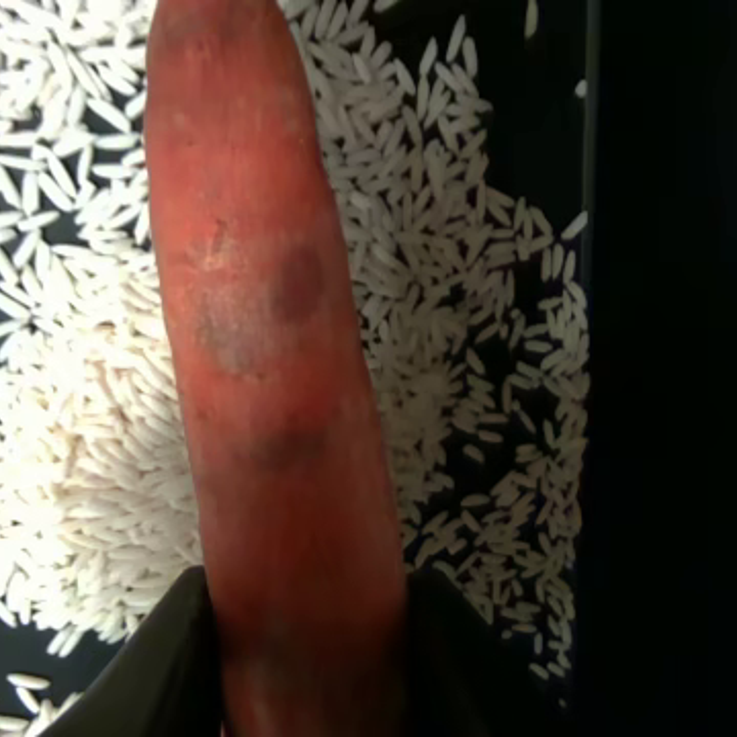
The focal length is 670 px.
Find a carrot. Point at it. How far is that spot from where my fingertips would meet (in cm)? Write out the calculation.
Where the fingertips would meet: at (314, 605), depth ≈ 9.5 cm
Carrot: at (277, 396), depth ≈ 7.6 cm
Forward = object depth - fingertip depth = 7.6 - 9.5 = -1.9 cm
Right of the fingertips ≈ -0.4 cm
Down from the fingertips ≈ -3.1 cm
Distance = sqrt(forward^2 + right^2 + down^2) = sqrt((-1.9)^2 + (-0.4)^2 + (-3.1)^2) = 3.7 cm
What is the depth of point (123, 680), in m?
0.063
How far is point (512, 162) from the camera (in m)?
0.118
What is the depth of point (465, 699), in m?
0.061
